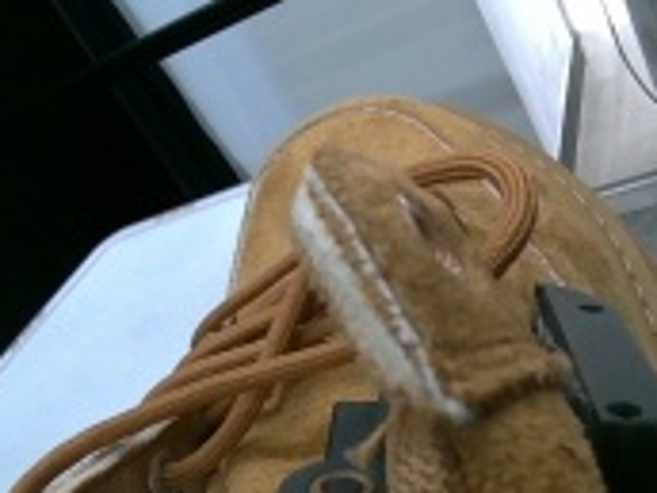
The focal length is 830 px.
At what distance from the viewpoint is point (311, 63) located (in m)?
1.897

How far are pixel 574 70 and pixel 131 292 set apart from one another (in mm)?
2015

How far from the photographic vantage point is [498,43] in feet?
5.707

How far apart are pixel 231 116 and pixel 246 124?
39 millimetres

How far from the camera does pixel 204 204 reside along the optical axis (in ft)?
1.795

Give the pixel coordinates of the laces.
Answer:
(246,345)

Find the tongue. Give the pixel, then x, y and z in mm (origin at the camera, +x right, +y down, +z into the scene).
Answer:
[475,479], at (13, 20, 69)

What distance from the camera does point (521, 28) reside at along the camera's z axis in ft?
6.297

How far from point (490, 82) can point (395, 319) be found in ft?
5.855

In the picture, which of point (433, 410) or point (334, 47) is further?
point (334, 47)

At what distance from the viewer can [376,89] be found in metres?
1.886

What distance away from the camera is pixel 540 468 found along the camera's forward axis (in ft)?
0.224

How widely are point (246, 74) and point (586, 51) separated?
1064 millimetres

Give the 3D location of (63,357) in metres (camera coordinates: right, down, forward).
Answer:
(-0.141, 0.060, 0.459)

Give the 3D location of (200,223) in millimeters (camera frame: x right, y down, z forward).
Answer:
(-76, -13, 519)

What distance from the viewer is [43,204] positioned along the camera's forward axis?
1691 mm

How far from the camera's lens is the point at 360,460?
0.082 m

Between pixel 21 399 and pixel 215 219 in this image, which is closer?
pixel 21 399

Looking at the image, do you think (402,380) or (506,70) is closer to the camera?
(402,380)
